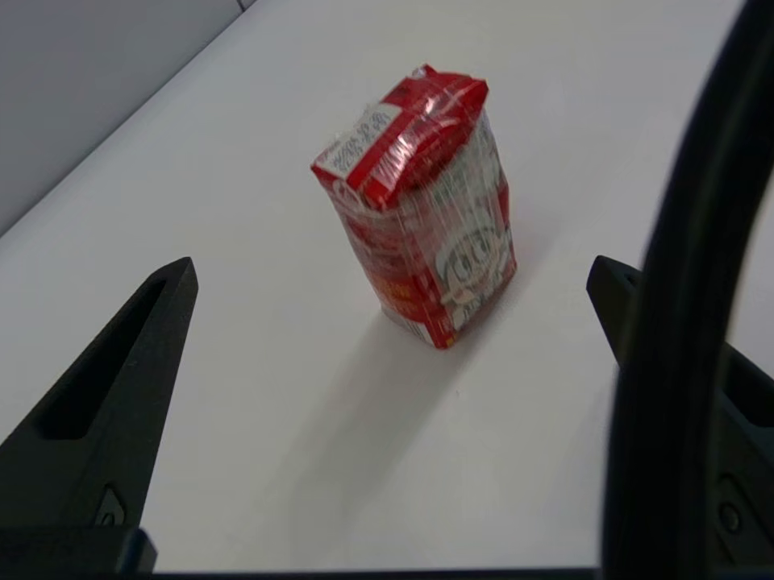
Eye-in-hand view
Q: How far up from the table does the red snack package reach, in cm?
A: 8.7 cm
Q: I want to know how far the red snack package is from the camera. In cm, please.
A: 14.2 cm
